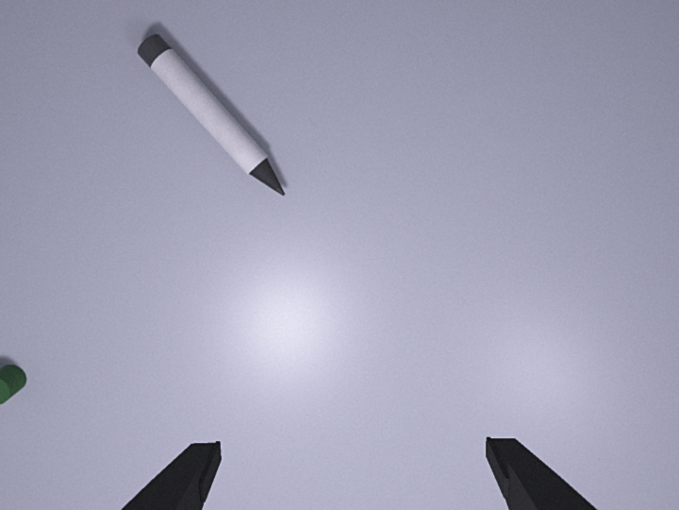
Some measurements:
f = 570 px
horizontal and vertical TCP correction for the marker (centimetres) = 8.8 left, 8.2 up
gripper move to point (138, 108) (L/R, U/D, F/B) (centimetres) = 13.8 left, 8.4 up, 27.0 forward
fingertip advance needed to reach the cylinder (centimetres) = 25.3
